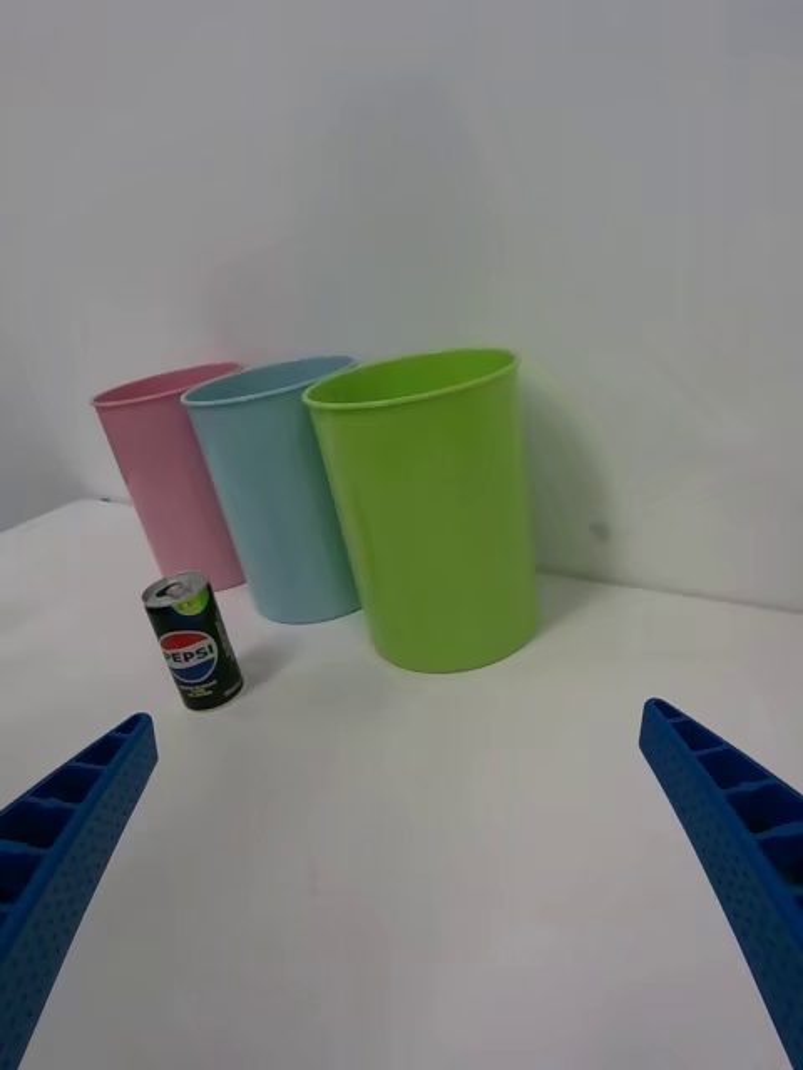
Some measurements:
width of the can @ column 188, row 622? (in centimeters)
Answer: Around 5 cm, I'd say.
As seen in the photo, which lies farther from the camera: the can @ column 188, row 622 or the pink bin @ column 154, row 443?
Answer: The pink bin is deeper.
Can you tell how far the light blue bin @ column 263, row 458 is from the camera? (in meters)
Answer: That's 0.55 m.
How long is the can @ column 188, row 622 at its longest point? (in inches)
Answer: It's 4 in long.
